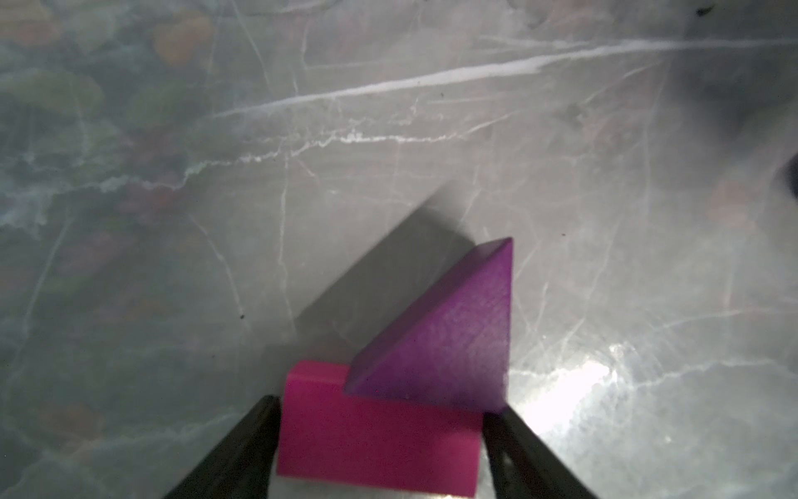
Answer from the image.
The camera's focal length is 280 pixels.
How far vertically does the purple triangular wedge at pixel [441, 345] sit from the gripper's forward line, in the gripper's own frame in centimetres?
up by 3.1 cm
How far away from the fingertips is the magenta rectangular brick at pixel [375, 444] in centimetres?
1.4 cm
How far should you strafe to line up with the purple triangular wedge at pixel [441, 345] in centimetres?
right by 1.5 cm
